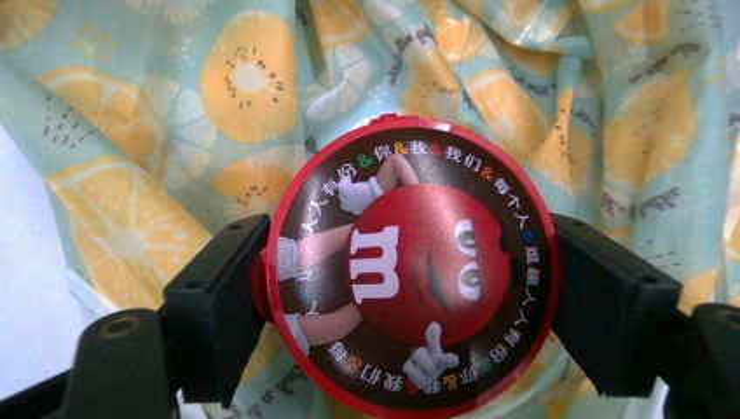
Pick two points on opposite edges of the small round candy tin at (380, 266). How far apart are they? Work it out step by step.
Physical size ≈ 6.3 cm
Endpoints: (266, 266), (557, 266)
Apparent size = 557 − 266 = 291 px
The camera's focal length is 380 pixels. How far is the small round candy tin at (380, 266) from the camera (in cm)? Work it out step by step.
Depth = focal length × physical size / apparent size = 380 × 6.3 / 291 = 8.2 cm
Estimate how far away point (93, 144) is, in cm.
10.8
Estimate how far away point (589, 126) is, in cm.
17.2
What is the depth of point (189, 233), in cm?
11.3
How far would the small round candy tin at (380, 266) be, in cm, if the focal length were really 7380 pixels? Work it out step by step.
Depth = focal length × physical size / apparent size = 7380 × 6.3 / 291 = 159.8 cm
